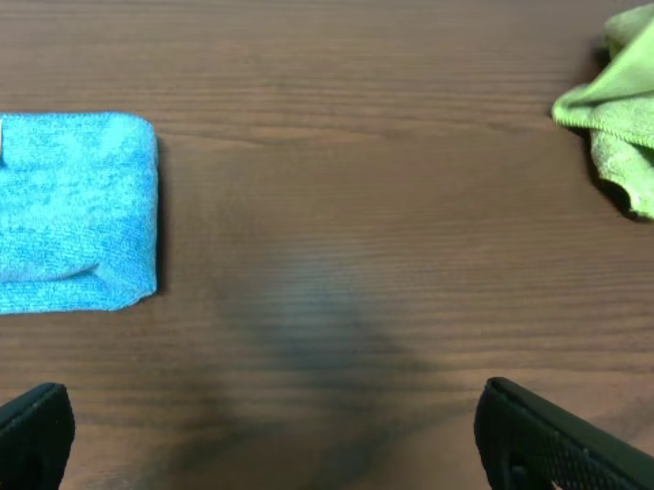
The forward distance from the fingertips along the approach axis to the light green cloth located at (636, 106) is 23.8 centimeters.
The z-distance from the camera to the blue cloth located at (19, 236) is 21.1 centimeters.
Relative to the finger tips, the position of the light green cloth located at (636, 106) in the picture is higher.
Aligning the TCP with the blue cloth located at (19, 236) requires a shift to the left.
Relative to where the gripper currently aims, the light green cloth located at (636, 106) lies 25.1 centimeters right and 2.6 centimeters up.
